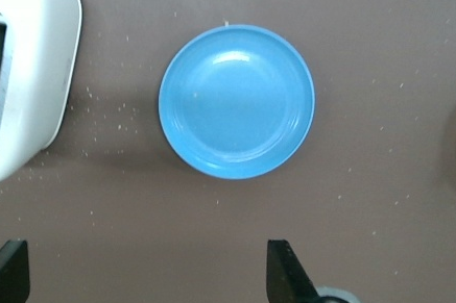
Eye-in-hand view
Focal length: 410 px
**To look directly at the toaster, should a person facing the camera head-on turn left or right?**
right

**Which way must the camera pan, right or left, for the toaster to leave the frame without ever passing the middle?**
right

